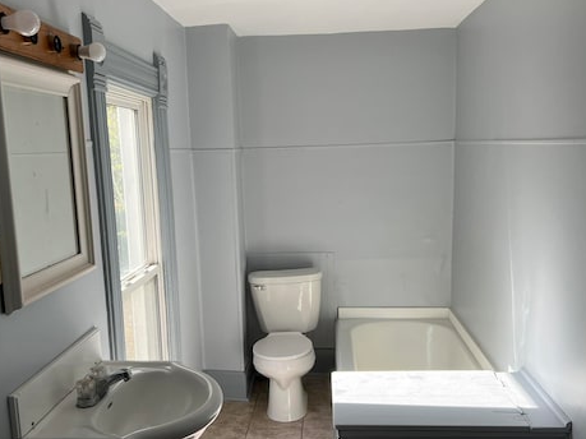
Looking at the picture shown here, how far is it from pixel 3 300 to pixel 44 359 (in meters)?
0.29

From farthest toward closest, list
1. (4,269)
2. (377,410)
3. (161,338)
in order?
(161,338) > (377,410) > (4,269)

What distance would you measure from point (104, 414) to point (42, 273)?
47 centimetres

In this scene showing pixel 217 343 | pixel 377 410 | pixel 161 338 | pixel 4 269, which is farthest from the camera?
pixel 217 343

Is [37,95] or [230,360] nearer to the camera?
[37,95]

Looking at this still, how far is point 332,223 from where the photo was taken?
12.8ft

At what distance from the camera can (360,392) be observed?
2242 millimetres

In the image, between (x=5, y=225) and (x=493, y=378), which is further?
(x=493, y=378)

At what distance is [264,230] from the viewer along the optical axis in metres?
3.93

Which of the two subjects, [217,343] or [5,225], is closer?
[5,225]

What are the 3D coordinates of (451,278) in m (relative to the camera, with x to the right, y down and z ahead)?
(1.05, 0.40, 3.87)

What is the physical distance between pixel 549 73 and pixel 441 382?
4.09 ft

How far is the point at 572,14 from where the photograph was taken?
1.94 m

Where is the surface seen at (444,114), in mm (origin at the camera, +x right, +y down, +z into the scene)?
(972, -673, 3770)

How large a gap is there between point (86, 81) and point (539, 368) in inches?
78.4

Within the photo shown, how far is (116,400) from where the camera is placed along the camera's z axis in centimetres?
187

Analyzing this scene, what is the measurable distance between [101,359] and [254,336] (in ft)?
6.66

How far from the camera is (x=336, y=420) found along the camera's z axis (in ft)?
6.55

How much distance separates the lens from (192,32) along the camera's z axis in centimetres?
348

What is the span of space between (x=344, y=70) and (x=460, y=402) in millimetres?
2347

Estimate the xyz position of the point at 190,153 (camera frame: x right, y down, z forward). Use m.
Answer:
(-0.62, -0.40, 3.53)

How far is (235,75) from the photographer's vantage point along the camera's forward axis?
12.2 ft

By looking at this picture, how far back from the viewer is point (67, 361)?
1.80 meters
